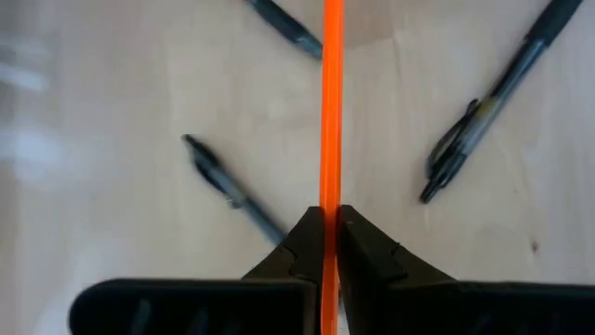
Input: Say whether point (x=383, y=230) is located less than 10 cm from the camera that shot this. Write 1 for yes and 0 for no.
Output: 0
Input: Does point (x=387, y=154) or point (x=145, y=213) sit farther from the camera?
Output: Point (x=145, y=213) lies farther out.
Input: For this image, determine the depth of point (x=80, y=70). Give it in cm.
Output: 21.8 cm from the camera.
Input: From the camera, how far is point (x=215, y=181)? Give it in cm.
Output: It's roughly 17.4 cm from the lens.
